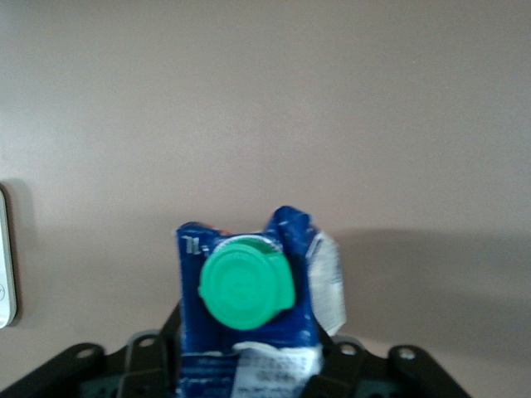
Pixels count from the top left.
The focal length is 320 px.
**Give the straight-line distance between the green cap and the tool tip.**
about 6.6 cm

